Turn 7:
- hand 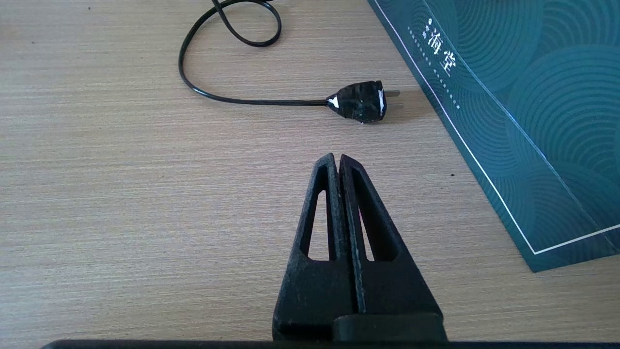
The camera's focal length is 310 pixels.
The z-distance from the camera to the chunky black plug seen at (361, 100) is 23 cm.
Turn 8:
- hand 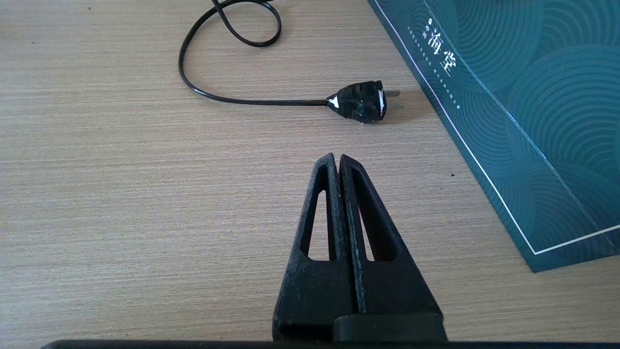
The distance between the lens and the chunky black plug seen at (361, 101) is 23 cm.
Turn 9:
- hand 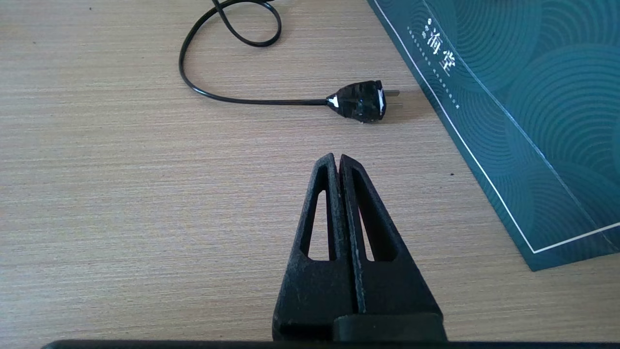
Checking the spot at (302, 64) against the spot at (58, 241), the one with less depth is the spot at (58, 241).
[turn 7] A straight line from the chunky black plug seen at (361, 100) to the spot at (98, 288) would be 21 cm long.
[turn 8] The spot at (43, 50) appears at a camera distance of 26 cm.
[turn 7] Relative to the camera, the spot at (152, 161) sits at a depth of 22 cm.
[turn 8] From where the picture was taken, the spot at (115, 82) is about 25 cm away.
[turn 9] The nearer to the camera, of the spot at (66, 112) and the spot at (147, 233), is the spot at (147, 233).
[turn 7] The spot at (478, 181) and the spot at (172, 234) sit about 22 cm from each other.
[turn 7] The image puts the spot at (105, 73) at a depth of 25 cm.
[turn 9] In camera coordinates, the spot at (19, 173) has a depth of 22 cm.
